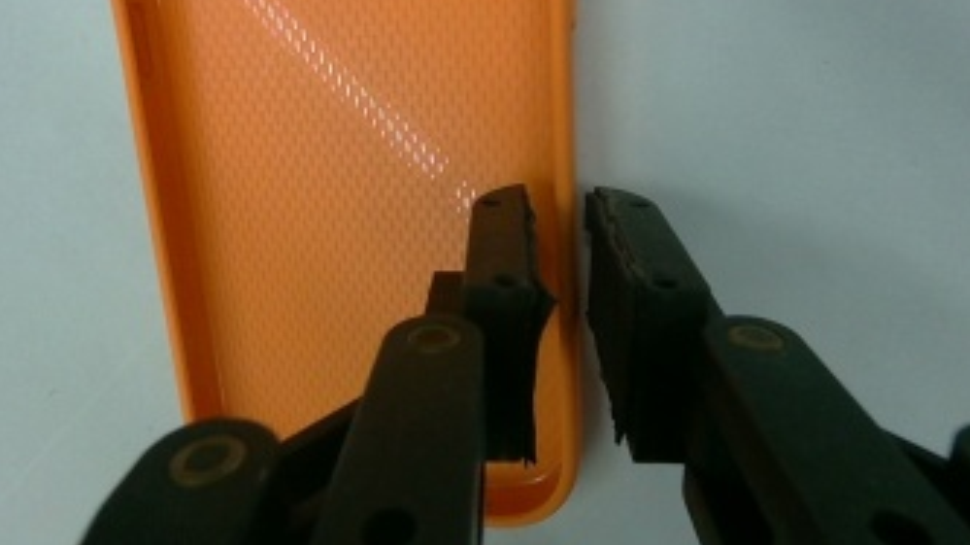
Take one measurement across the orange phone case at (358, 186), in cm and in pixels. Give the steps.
Real size: about 7.8 cm
Edges: (146, 190), (571, 183)
Apparent size = sqrt((571 - 146)^2 + (190 - 183)^2) = 425 px
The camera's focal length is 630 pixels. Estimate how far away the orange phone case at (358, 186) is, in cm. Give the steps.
Depth = focal length * real size / apparent size = 630 * 7.8 / 425 = 11.6 cm
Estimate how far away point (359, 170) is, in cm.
11.7
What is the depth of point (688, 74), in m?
0.106
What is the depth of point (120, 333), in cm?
13.6
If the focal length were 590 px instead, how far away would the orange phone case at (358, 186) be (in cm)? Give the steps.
Depth = focal length * real size / apparent size = 590 * 7.8 / 425 = 10.8 cm
